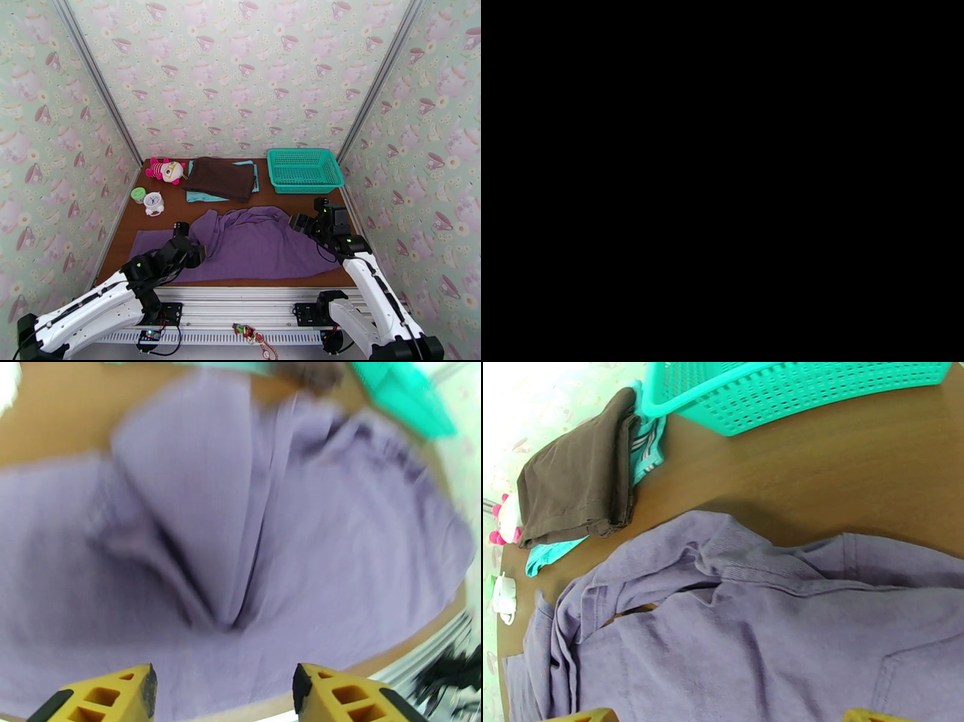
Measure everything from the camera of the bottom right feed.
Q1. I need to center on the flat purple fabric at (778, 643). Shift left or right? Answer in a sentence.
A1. Relative to the gripper, the flat purple fabric at (778, 643) is on the right.

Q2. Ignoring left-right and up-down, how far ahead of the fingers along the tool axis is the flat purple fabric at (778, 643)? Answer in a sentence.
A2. In the gripper's forward direction, the gap from the tips to the flat purple fabric at (778, 643) measures 4.6 in.

